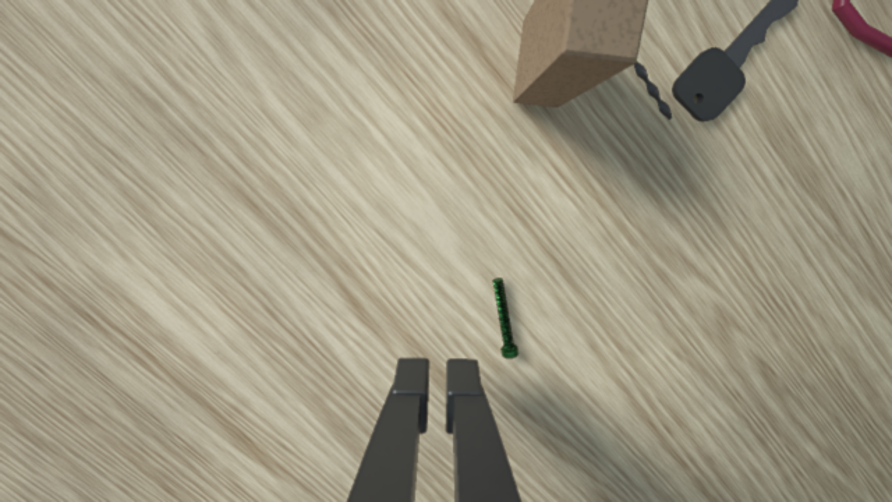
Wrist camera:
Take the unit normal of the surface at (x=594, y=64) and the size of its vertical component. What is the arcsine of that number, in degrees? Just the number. 1
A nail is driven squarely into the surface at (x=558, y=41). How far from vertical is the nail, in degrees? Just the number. 89
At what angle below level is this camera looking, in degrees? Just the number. 78
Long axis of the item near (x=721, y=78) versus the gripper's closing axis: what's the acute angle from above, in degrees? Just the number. 51
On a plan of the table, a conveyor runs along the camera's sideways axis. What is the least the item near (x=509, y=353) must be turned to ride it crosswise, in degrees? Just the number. 7
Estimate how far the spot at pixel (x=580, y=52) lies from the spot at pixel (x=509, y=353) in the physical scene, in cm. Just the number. 11.6
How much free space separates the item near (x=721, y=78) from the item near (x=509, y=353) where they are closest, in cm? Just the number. 9.8
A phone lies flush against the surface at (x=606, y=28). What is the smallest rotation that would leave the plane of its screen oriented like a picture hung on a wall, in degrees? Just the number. 90
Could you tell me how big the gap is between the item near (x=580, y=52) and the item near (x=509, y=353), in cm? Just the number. 7.1
